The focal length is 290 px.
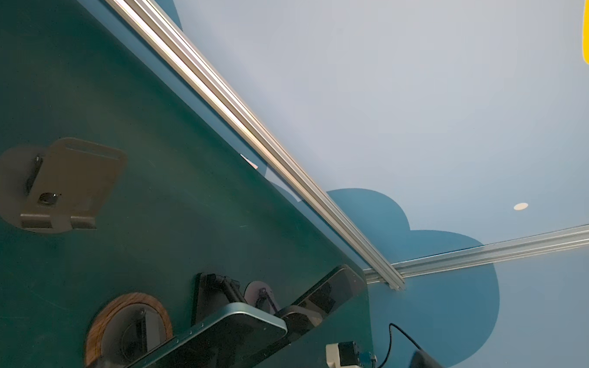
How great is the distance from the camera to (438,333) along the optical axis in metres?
0.773

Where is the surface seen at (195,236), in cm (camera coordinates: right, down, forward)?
(-14.1, 7.0, 39.2)

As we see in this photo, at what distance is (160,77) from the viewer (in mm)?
428

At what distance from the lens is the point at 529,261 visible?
76.5cm

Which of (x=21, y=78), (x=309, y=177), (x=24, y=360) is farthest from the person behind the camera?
(x=309, y=177)

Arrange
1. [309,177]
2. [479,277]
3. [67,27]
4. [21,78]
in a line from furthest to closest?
[479,277]
[309,177]
[67,27]
[21,78]

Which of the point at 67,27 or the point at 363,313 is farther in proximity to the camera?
the point at 363,313

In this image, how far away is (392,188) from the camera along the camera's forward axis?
633 millimetres

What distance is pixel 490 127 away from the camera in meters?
0.512

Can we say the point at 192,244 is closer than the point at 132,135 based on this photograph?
No

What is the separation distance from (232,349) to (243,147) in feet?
1.187

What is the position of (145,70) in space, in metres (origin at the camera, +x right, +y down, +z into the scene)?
(-0.219, -0.154, 0.409)

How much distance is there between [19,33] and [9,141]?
0.118 meters

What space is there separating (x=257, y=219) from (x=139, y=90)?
0.275 metres

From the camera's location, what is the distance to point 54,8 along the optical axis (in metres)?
0.320

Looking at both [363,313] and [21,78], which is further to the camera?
[363,313]

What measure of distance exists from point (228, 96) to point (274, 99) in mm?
82

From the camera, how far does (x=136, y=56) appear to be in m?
0.402

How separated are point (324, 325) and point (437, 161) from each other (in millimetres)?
375

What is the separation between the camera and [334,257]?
0.757m

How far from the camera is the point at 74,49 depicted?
1.067 ft

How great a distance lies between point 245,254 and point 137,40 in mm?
333

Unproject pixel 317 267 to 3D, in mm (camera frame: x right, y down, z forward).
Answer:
(47, 179, 664)
